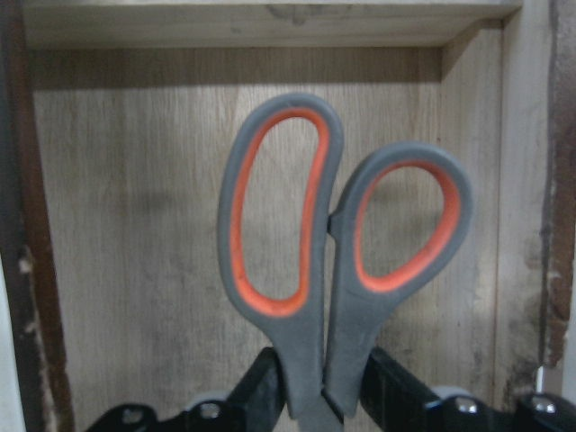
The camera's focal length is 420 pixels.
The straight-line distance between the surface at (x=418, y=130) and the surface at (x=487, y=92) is 36 millimeters.
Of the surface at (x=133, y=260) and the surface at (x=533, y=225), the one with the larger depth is the surface at (x=133, y=260).
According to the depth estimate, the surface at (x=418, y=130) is 202 millimeters from the camera.
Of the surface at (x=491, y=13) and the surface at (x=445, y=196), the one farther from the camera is the surface at (x=491, y=13).
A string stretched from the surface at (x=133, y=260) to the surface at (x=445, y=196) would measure 147 millimeters.
